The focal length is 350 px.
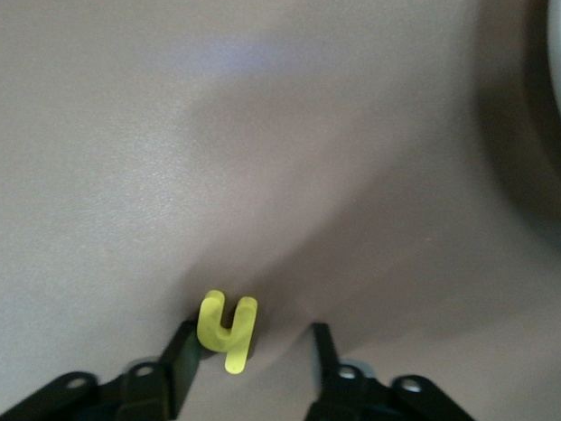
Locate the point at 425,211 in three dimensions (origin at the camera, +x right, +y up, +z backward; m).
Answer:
(0.059, -0.001, -0.142)

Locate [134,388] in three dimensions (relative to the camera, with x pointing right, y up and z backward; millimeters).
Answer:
(-45, -55, -106)

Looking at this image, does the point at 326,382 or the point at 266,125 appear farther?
the point at 266,125

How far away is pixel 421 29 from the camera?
0.128 m

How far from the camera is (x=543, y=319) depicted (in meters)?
0.151

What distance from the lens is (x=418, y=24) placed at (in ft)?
0.418

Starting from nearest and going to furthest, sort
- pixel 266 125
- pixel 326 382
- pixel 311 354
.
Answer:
pixel 326 382, pixel 266 125, pixel 311 354

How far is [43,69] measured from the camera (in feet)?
0.434

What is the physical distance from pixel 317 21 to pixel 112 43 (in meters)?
0.077

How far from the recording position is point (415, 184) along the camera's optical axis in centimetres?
14.0

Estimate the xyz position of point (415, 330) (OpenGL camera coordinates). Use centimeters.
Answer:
(5.9, -5.3, -15.3)

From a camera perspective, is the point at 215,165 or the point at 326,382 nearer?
the point at 326,382

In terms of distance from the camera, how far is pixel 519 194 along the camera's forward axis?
0.457ft

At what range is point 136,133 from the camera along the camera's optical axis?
0.450 ft

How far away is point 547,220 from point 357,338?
0.093 meters

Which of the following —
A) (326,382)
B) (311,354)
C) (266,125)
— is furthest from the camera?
(311,354)

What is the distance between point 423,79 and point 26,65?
15.0cm

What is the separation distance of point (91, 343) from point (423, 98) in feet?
0.576

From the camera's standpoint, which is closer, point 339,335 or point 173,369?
point 173,369

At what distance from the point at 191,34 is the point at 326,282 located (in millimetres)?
111

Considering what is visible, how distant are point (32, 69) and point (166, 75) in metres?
0.052

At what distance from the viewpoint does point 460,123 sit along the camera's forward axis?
134mm

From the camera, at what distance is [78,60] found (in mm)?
131
